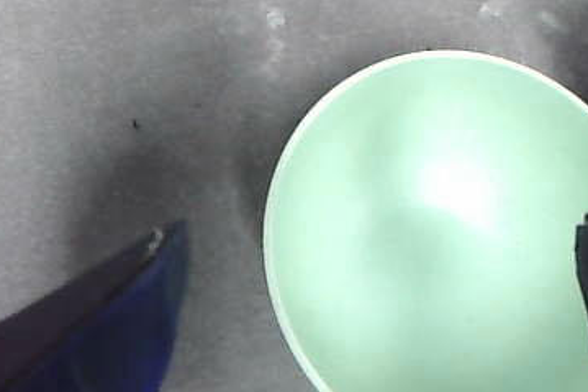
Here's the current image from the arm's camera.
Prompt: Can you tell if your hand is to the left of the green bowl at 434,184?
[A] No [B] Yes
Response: [B] Yes

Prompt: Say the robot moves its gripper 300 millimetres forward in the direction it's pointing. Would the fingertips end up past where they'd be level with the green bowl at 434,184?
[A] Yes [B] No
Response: [A] Yes

